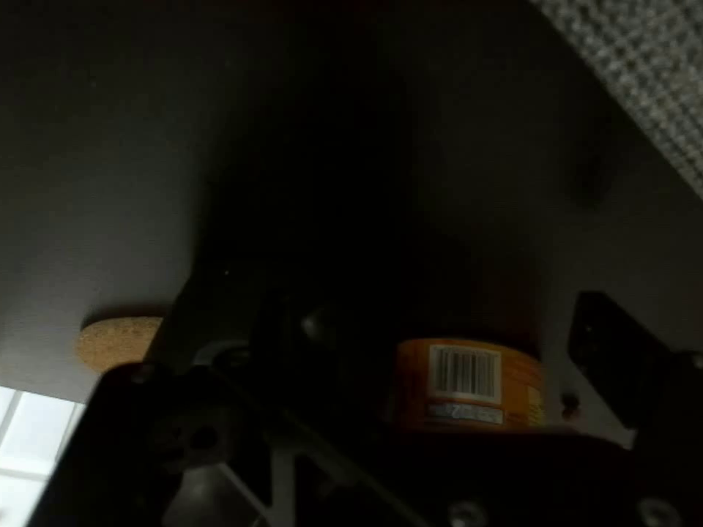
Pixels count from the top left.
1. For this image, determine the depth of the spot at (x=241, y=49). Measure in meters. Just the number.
0.109
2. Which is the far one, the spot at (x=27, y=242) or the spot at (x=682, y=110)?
spot at (x=27, y=242)
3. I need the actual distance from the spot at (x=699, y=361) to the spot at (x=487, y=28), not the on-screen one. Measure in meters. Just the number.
0.088
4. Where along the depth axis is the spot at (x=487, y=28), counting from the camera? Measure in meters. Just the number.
0.098
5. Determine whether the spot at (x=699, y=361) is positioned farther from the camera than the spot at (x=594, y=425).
No
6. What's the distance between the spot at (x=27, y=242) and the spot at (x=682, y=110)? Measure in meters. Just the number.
0.214
